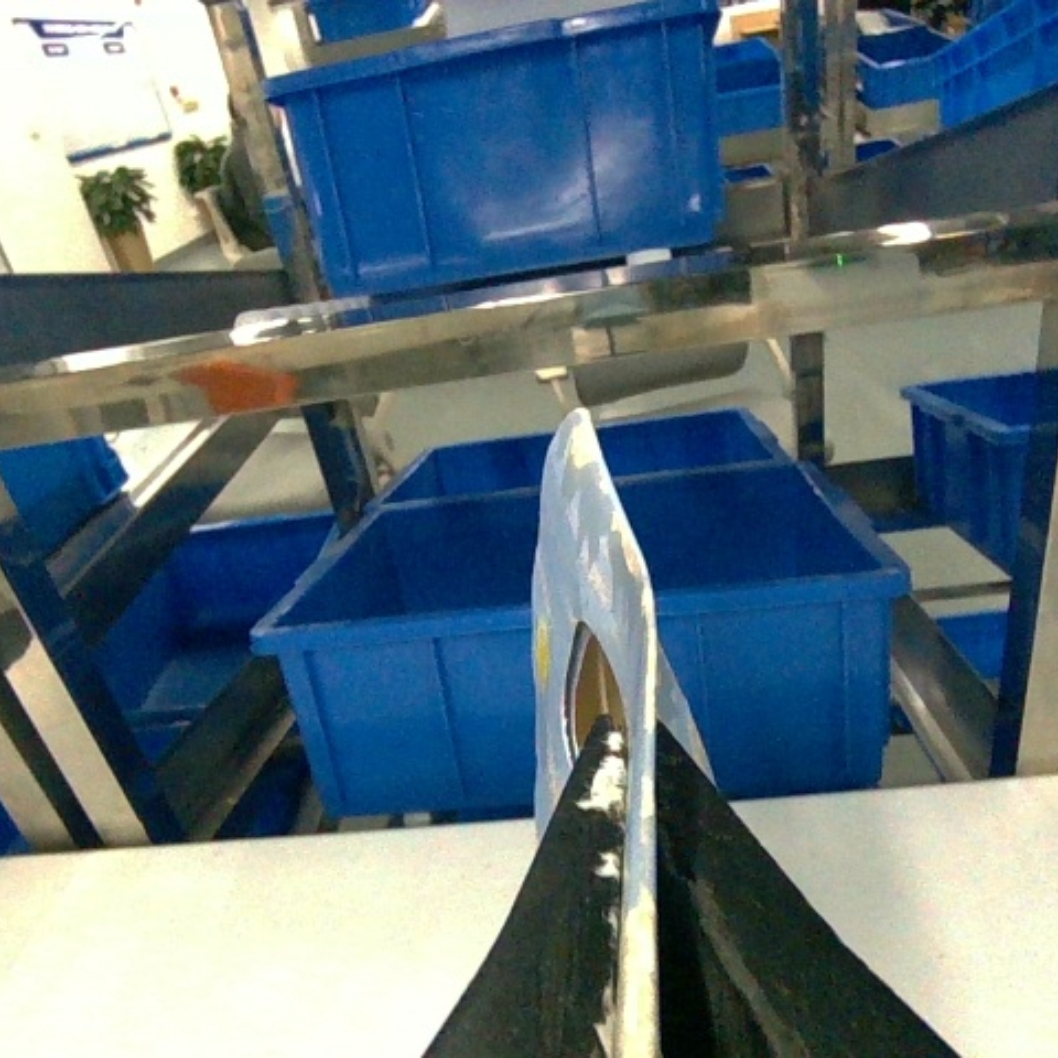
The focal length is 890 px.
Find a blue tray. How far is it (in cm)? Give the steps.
Position in the image: (538, 144)
Edge pixels: (304, 182), (711, 116)
Apparent size = sqrt((711 - 304)**2 + (182 - 116)**2) = 412 px
Real size ~ 32.0 cm
Depth = focal length * real size / apparent size = 890 * 32.0 / 412 = 69.1 cm
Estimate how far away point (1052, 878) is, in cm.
50.4
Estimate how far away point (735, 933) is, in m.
0.067
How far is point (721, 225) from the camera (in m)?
1.073
